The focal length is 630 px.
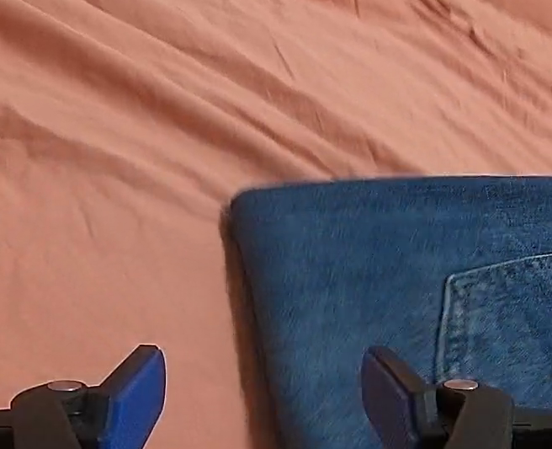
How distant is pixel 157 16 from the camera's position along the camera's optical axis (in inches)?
16.97

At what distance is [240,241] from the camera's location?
0.299m

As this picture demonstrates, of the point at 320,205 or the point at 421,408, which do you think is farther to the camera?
the point at 320,205

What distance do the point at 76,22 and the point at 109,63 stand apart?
60 millimetres

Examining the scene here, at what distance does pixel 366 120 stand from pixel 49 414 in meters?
0.432

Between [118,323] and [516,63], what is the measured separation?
0.835m

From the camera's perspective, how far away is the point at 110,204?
0.916 ft

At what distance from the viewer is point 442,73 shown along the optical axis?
67.3cm

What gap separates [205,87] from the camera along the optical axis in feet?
1.275

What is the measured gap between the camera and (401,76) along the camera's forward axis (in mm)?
602

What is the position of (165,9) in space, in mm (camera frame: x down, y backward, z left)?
(-157, -439, 81)

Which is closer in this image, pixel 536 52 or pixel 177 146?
pixel 177 146

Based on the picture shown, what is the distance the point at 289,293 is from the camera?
0.886ft

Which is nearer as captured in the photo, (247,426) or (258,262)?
(247,426)

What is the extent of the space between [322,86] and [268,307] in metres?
0.283

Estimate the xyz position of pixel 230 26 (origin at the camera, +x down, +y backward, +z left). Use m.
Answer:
(-0.165, -0.506, 0.038)

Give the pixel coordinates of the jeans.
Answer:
(496, 321)

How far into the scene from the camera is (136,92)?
0.347 meters
